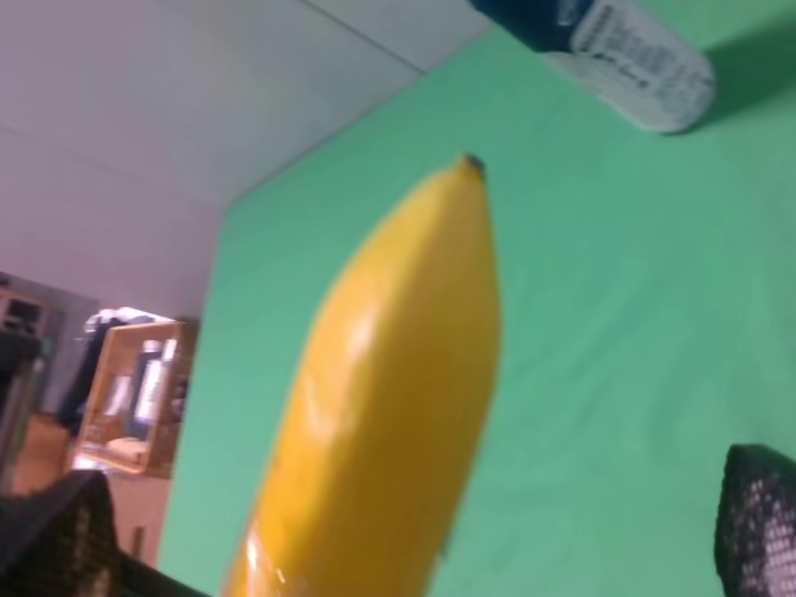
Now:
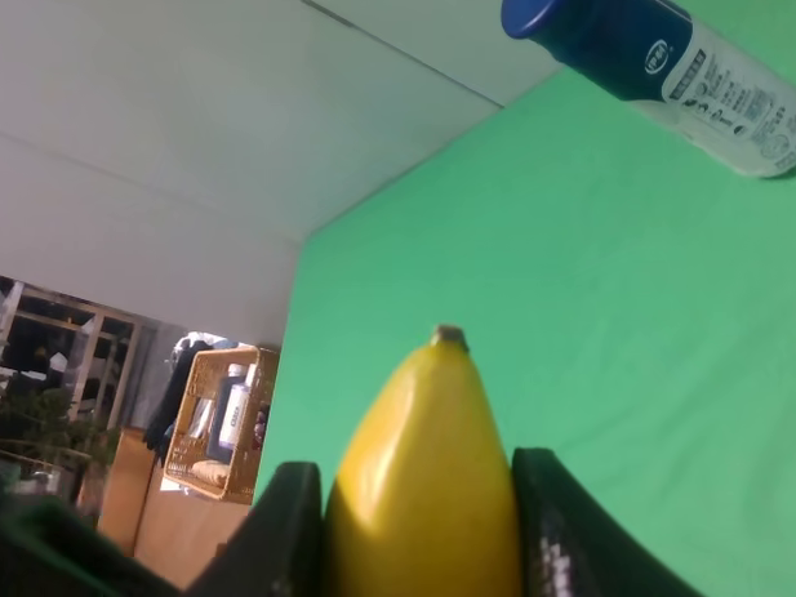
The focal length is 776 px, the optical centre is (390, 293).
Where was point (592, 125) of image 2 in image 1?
[508, 88]
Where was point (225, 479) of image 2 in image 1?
[143, 455]
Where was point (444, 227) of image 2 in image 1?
[365, 191]
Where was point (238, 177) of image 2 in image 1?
[154, 140]
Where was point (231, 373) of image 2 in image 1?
[148, 349]
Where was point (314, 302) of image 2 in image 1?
[234, 269]
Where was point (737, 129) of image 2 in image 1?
[640, 83]
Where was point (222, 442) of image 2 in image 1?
[139, 419]
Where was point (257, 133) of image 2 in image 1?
[174, 93]
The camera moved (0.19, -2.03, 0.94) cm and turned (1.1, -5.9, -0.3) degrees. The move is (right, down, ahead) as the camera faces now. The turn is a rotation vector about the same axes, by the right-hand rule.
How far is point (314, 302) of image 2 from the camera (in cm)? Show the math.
Same point in image 1: (234, 269)
Lens distortion: small
With the camera's turn undone = (234, 269) rotated by (-1.1, 5.9, 0.3) degrees = (316, 284)
Parallax in y = 284 - 302 = -18 px
Pixels from centre = 284 - 293 = -9 px
Depth = (focal length × move down - pixels from centre × move ahead) / parallax = (776 × (-2.03) - (-9) × 0.94) / (-18) = (-1575.28 - (-8.46)) / (-18) = -1566.82 / (-18) = 87.0 cm
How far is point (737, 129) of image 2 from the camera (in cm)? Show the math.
Same point in image 1: (640, 83)
Lens distortion: small
With the camera's turn undone = (640, 83) rotated by (-1.1, 5.9, 0.3) degrees = (731, 92)
Parallax in y = 92 - 129 = -37 px
Pixels from centre = 92 - 293 = -201 px
Depth = (focal length × move down - pixels from centre × move ahead) / parallax = (776 × (-2.03) - (-201) × 0.94) / (-37) = (-1575.28 - (-188.94)) / (-37) = -1386.34 / (-37) = 37.5 cm
